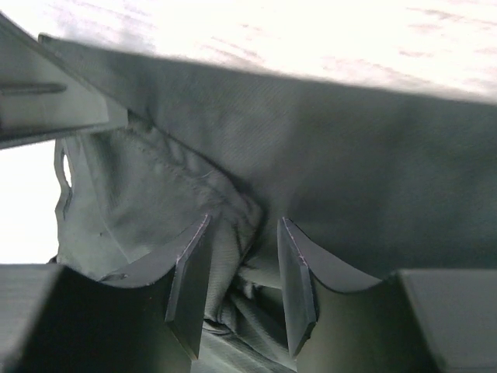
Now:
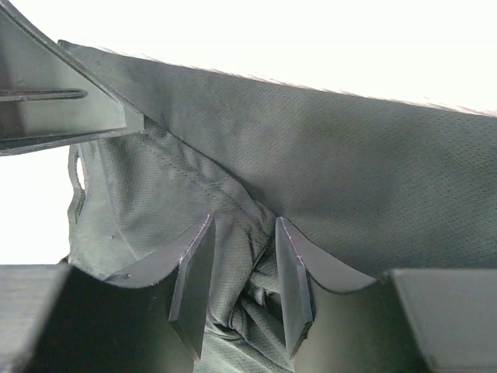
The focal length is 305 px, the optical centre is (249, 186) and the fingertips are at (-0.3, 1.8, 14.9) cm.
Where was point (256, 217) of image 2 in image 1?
[242, 210]
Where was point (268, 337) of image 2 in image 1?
[257, 331]
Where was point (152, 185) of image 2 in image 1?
[138, 180]
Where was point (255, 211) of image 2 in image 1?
[242, 204]
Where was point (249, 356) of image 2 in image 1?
[239, 350]
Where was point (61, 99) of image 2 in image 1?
[40, 94]
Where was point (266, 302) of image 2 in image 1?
[255, 296]
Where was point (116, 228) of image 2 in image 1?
[104, 225]
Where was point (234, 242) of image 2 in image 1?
[221, 236]
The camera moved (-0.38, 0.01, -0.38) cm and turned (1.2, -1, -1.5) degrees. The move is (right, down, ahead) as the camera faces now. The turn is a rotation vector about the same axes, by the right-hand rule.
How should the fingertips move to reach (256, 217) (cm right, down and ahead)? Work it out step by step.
Same point in image 1: (242, 210)
Lens distortion: small
Without the rotation = (242, 210) rotated by (-1.2, 1, 1.5) degrees = (247, 216)
Parallax in x = 247 - 256 = -9 px, too small to triangulate
Depth ~ 16.1 cm
Right of the camera = (x - centre x) * depth / focal length = (256 - 249) * 16.1 / 305 = 0.4 cm
Down from the camera = (y - centre y) * depth / focal length = (217 - 186) * 16.1 / 305 = 1.6 cm
Offset = (right, down, depth) - fingertips = (0.4, 1.6, 16.1) - (-0.3, 1.8, 14.9) = (0.7, -0.2, 1.2) cm
Is that point where the fingertips would close? maybe
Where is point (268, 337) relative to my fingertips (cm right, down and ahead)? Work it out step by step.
Same point in image 1: (257, 331)
Lens distortion: small
Without the rotation = (257, 331) rotated by (-1.2, 1, 1.5) degrees = (259, 339)
Parallax in x = 259 - 268 = -9 px, too small to triangulate
Depth ~ 16.2 cm
Right of the camera = (x - centre x) * depth / focal length = (268 - 249) * 16.2 / 305 = 1.0 cm
Down from the camera = (y - centre y) * depth / focal length = (337 - 186) * 16.2 / 305 = 8.0 cm
Offset = (right, down, depth) - fingertips = (1.0, 8.0, 16.2) - (-0.3, 1.8, 14.9) = (1.3, 6.2, 1.3) cm
Is that point where the fingertips would close? no
